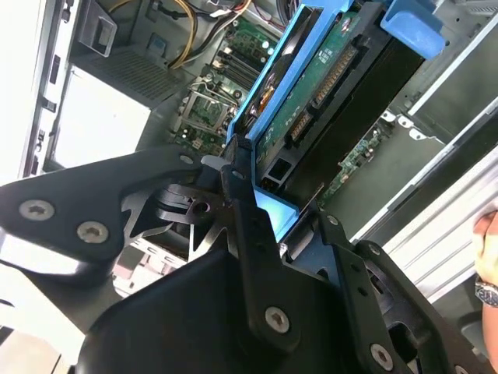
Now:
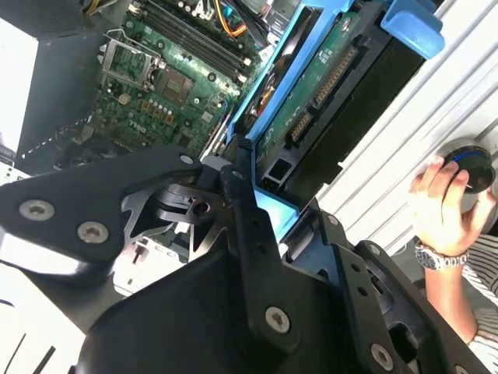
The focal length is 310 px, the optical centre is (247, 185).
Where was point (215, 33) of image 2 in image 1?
hidden
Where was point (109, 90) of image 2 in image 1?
[184, 136]
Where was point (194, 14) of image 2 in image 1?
hidden
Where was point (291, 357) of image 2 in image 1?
on the gripper
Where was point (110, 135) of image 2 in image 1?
hidden
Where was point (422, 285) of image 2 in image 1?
[476, 318]
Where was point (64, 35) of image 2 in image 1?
[164, 97]
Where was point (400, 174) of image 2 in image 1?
[464, 213]
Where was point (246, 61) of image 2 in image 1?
hidden
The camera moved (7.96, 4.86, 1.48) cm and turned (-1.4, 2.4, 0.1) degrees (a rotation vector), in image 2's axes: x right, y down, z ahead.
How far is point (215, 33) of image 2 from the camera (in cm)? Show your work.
Match in image 1: hidden, so can't triangulate
Estimated depth ≈ 36.9 cm
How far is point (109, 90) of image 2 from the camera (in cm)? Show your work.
Match in image 1: (184, 136)
Lens distortion: small
Corrected for the turn = (184, 136) rotated by (1.4, -2.4, -0.1) degrees = (170, 128)
Parallax in x = 170 − 109 = 61 px
Pixels from centre = 170 − 247 = -77 px
Depth = (focal length × move right − pixels from centre × move ahead) / parallax = (310 × 7.96 − (-77) × 1.48) / 61 = (2467.6 − (-113.96)) / 61 = 2581.56 / 61 = 42.3 cm
